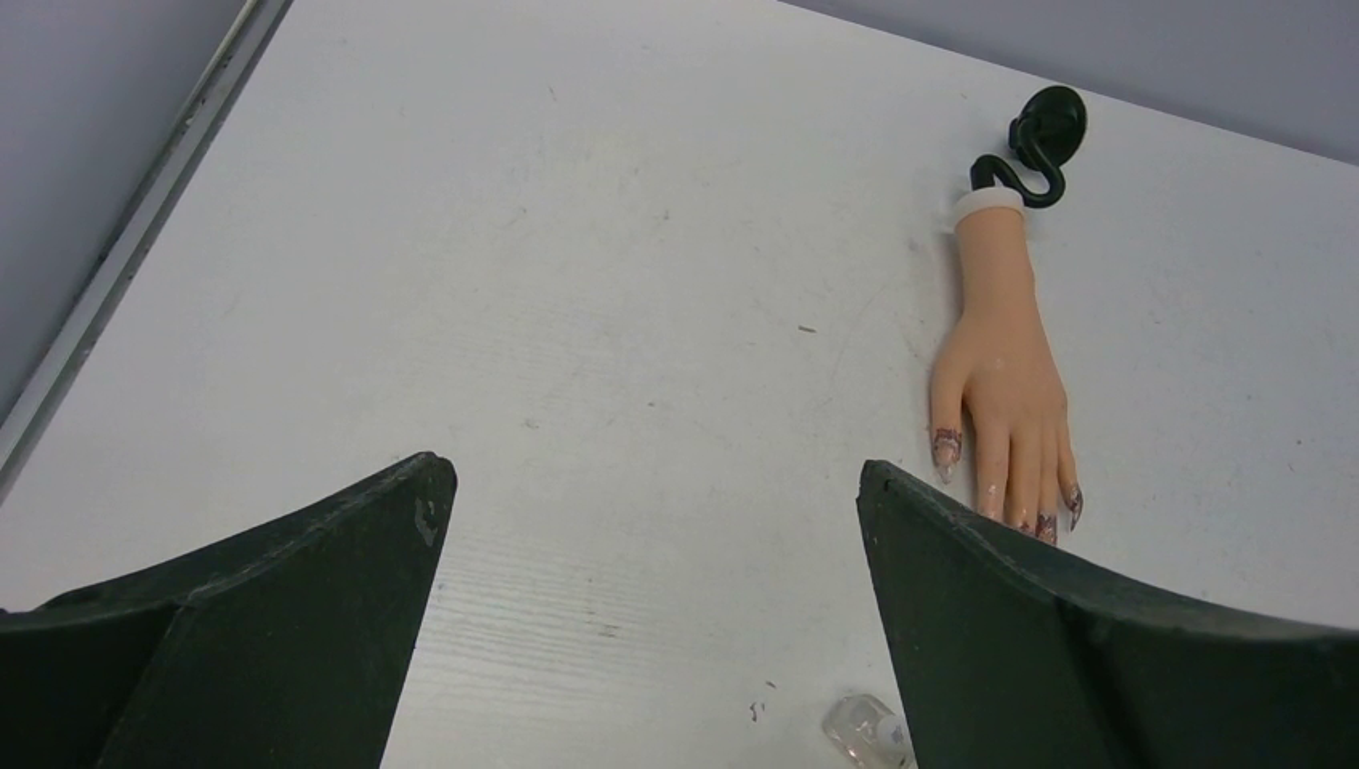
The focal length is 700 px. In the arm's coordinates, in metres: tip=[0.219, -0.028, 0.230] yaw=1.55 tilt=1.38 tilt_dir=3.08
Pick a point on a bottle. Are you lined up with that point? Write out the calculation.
Bottle: at (866, 729)
Where the gripper would land, going straight down: (563, 636)
Offset right in the image ≈ 0.158 m
Offset up in the image ≈ -0.039 m
Image right, in the arm's axes = (cos(yaw), sin(yaw)) = (cos(1.55), sin(1.55)) = (0.021, 1.000)
Image up, in the arm's axes = (-sin(yaw), cos(yaw)) = (-1.000, 0.021)
Move = offset right * image right + offset up * image up = 0.158 * (0.021, 1.000) + (-0.039) * (-1.000, 0.021) = (0.042, 0.157) m
Goal = tip + move = (0.219, -0.028) + (0.042, 0.157) = (0.261, 0.129) m
Length of the move = sqrt(0.042^2 + 0.157^2) = 0.163 m
Lined up (within 0.02 m)? 0.163 >= 0.02, so no
